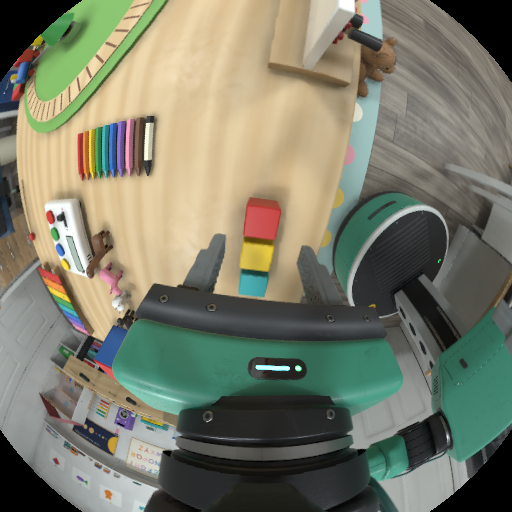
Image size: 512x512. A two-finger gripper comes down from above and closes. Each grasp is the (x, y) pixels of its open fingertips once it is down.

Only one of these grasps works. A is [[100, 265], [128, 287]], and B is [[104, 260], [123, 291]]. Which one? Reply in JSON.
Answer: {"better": "A", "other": "slips"}

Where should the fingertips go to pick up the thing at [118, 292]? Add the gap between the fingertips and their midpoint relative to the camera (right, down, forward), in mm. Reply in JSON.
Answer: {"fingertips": [[99, 265], [130, 288]], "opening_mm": 83, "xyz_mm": [-277, 41, 289]}

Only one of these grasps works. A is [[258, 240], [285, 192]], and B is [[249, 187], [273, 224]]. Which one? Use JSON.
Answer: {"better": "A", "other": "finger_hits_object"}

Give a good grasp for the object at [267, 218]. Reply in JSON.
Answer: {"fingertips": [[237, 211], [285, 218]]}

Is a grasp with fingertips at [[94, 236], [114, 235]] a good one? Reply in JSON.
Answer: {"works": true}

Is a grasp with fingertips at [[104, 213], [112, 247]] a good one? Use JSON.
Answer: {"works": false, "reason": "finger_hits_object"}

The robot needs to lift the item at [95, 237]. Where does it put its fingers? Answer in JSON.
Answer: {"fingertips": [[87, 256], [103, 261]]}

